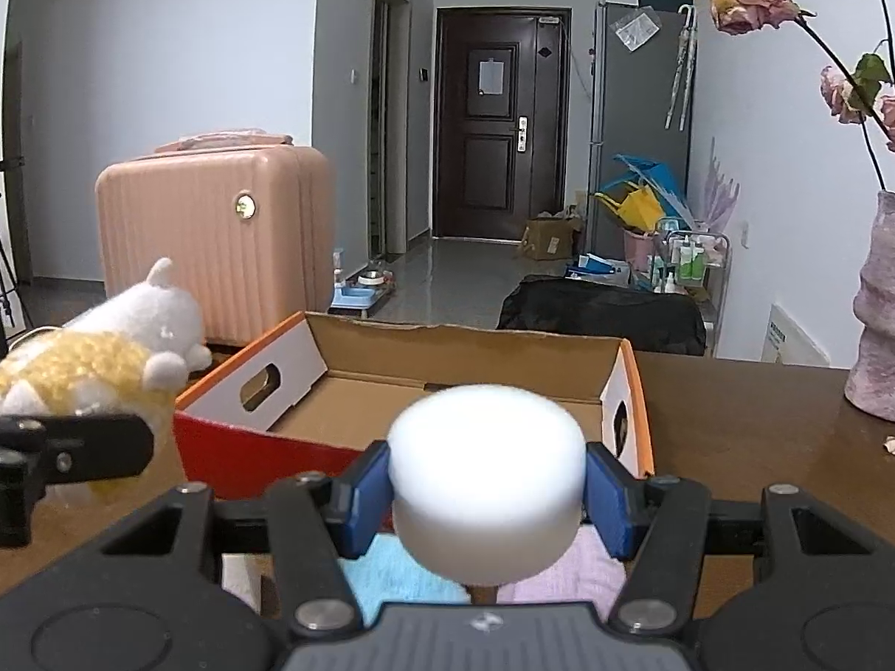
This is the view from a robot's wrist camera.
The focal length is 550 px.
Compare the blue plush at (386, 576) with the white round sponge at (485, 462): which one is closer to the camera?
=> the white round sponge
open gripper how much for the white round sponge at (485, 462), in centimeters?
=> approx. 4.5 centimeters
